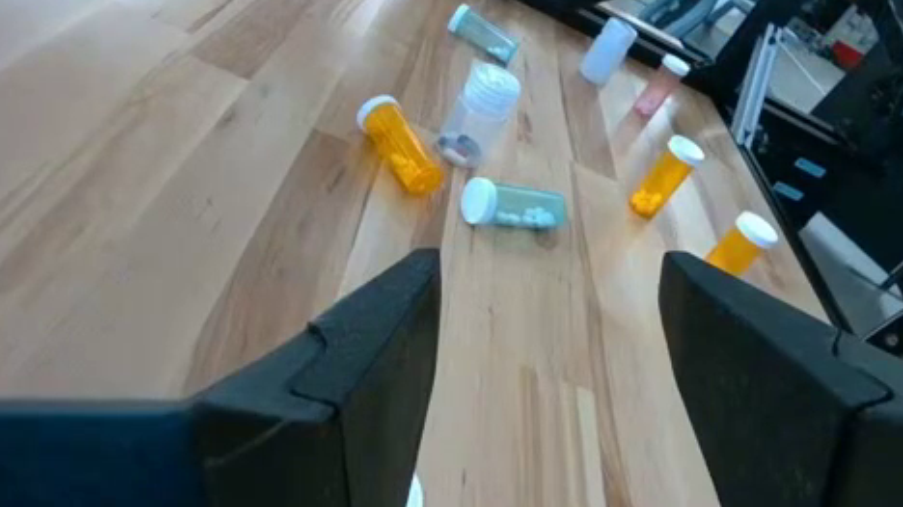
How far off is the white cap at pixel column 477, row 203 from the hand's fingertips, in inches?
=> 10 inches
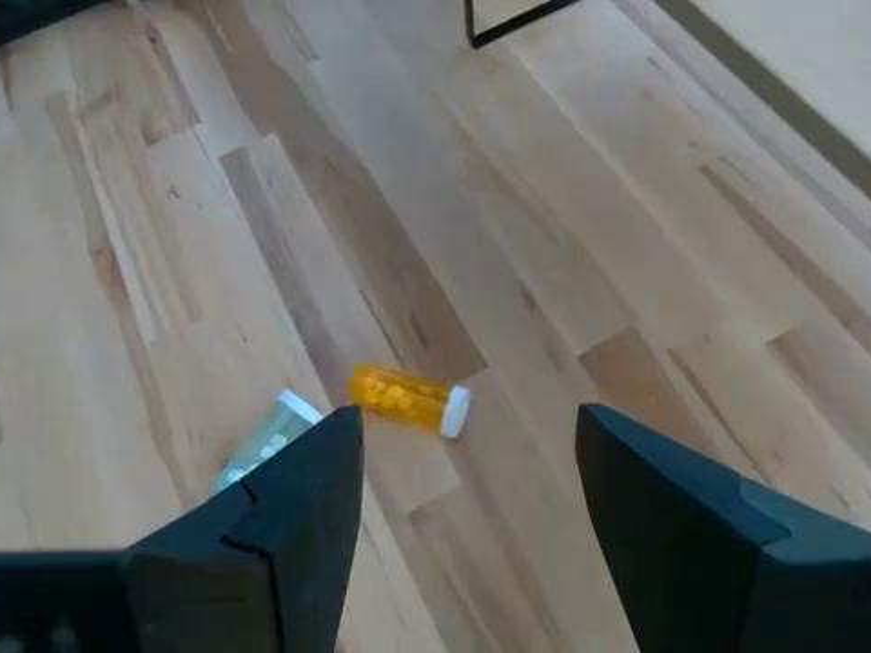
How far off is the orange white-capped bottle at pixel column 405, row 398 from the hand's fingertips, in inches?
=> 8 inches
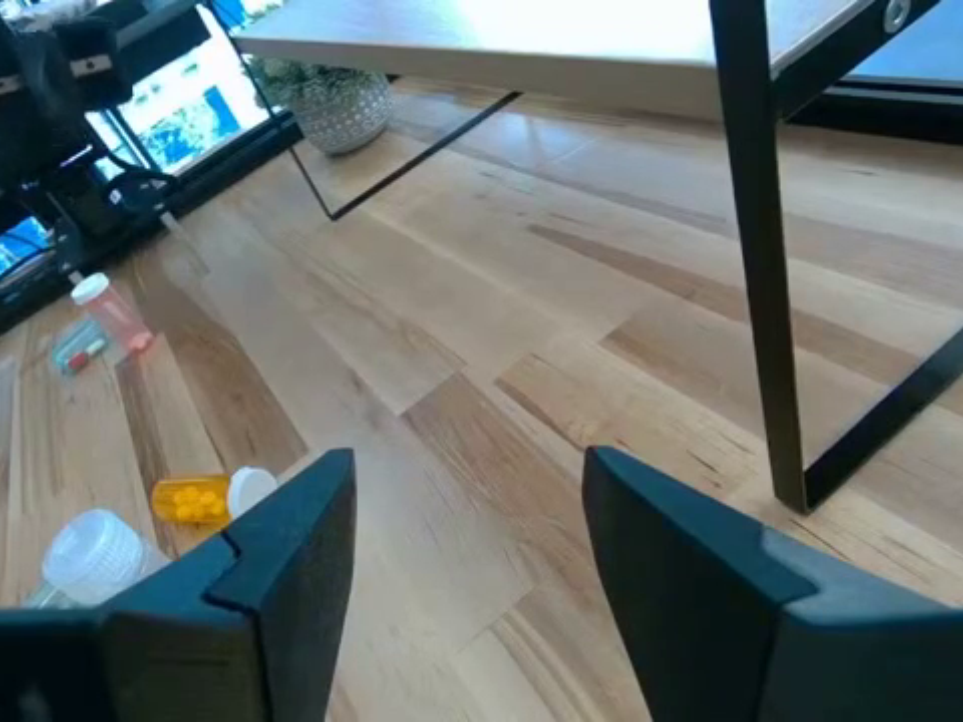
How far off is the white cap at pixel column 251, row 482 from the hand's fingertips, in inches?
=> 8 inches
